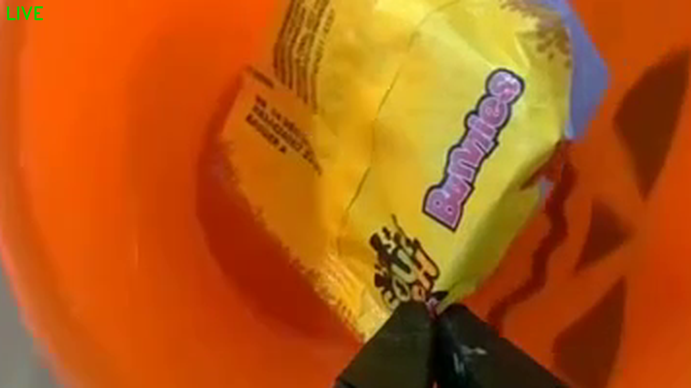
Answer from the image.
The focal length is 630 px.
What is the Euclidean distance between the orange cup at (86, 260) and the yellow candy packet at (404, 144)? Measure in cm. 6.4
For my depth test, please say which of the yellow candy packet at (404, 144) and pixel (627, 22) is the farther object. pixel (627, 22)
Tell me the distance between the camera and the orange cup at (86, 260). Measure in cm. 12.0
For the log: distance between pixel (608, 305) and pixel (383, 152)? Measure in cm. 7.2
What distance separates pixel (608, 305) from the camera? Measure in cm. 14.3
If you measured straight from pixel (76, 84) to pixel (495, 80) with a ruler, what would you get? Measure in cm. 7.7
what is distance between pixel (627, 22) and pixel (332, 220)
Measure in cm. 7.4
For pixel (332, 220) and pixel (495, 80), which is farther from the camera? pixel (332, 220)
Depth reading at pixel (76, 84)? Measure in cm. 12.1
